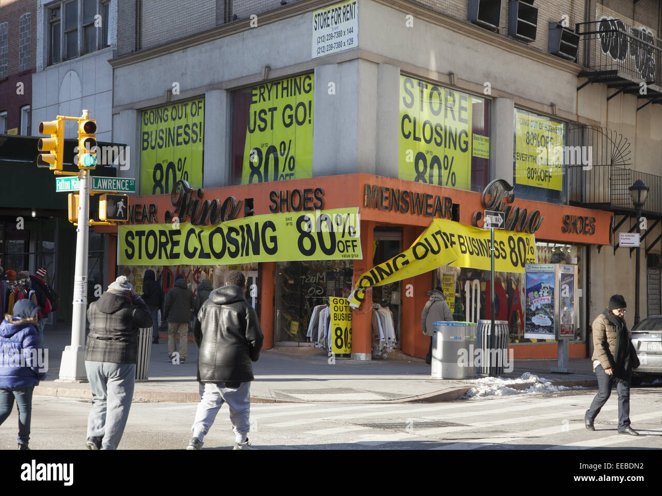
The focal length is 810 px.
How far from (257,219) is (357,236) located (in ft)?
11.1

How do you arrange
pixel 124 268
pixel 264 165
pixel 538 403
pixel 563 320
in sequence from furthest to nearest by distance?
1. pixel 124 268
2. pixel 264 165
3. pixel 563 320
4. pixel 538 403

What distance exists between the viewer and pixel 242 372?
25.5 ft

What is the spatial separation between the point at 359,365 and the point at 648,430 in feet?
27.7

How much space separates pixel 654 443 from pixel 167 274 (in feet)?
54.8

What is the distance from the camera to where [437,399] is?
45.0 feet

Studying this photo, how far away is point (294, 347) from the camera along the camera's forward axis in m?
20.3

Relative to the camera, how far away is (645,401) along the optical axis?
13.7 m

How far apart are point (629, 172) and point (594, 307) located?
4416 mm

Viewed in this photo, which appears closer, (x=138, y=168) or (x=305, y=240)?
(x=305, y=240)

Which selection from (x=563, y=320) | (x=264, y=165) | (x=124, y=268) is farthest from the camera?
(x=124, y=268)

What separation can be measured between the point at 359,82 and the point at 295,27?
2791 millimetres

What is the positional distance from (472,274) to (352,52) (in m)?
6.57

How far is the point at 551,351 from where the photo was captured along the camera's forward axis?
2291 centimetres

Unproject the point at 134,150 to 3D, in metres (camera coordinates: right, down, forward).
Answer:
(-6.00, -2.99, 24.63)

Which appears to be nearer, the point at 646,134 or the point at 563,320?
the point at 563,320

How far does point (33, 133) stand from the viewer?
93.1 ft

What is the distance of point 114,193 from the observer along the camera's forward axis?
1357cm

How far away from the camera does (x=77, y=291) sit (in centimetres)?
1381

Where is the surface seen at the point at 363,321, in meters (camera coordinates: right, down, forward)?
(0.75, 1.68, 18.45)

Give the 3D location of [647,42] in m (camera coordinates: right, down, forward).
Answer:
(10.31, -6.71, 26.25)

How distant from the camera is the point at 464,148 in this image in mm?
21057

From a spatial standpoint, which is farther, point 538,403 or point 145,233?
point 145,233
